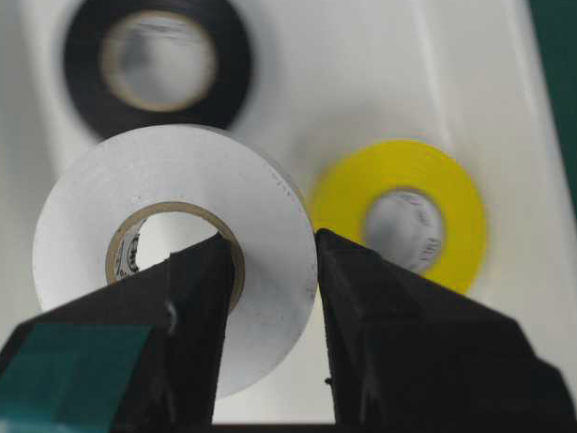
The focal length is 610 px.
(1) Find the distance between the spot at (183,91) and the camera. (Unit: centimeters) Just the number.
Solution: 23.9
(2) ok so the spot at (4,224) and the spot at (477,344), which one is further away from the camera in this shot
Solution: spot at (4,224)
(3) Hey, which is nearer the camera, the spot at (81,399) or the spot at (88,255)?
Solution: spot at (81,399)
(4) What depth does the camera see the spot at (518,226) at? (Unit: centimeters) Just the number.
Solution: 25.0
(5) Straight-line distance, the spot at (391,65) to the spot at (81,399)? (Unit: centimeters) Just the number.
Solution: 21.8
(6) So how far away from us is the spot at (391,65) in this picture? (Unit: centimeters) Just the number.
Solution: 26.3
